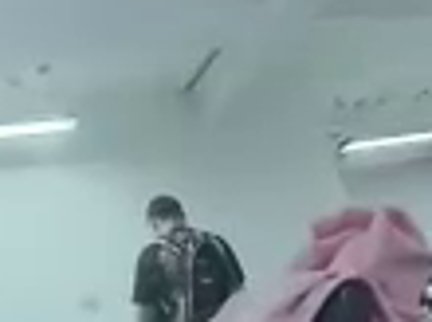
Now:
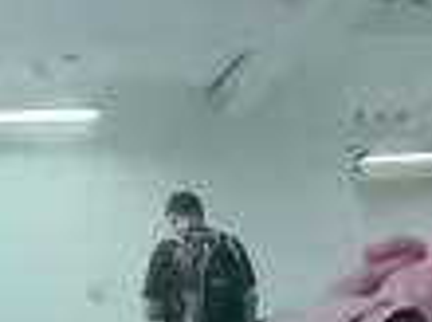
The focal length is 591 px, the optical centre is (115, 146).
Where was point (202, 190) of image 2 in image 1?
[181, 191]
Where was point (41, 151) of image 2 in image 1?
[20, 165]
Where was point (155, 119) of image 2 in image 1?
[132, 124]
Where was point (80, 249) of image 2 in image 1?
[68, 260]
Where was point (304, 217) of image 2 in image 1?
[290, 210]
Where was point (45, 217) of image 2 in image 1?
[31, 231]
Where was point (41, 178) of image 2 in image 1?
[24, 192]
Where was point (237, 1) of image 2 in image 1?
out of view
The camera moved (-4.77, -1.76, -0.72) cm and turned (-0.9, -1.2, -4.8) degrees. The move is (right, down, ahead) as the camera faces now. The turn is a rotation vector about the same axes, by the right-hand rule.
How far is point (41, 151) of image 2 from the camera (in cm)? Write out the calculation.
Match in image 1: (20, 165)
Lens distortion: small
Without the rotation = (20, 165) rotated by (0.9, 1.2, 4.8) degrees = (32, 148)
Shift in x = 32 - 41 = -9 px, too small to triangulate
Depth by eye ≈ 369.4 cm
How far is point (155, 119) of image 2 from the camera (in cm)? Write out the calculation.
Match in image 1: (132, 124)
Lens distortion: small
Without the rotation = (132, 124) rotated by (0.9, 1.2, 4.8) degrees = (147, 117)
Shift in x = 147 - 155 = -8 px, too small to triangulate
Depth by eye ≈ 393.5 cm
